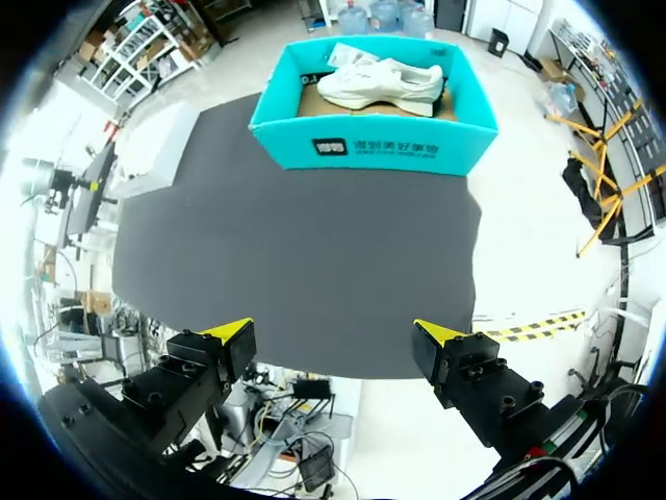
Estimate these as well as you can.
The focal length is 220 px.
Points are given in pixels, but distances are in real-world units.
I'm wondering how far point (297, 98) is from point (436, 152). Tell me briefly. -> Roughly 36.7 cm in a straight line.
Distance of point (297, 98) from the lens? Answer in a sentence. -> Its depth is about 46.0 cm.
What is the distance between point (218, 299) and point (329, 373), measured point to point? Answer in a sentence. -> They're about 29.0 cm apart.
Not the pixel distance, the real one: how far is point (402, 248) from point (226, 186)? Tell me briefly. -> Around 42.8 cm.
